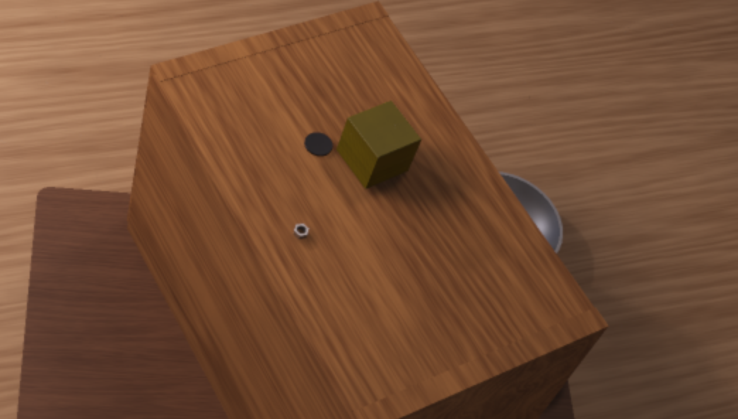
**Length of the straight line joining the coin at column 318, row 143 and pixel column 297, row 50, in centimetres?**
9.4 centimeters

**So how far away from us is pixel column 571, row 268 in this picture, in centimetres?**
126.4 centimeters

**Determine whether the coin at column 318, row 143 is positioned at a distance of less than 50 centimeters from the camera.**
no

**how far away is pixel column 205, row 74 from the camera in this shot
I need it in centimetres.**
101.7 centimeters

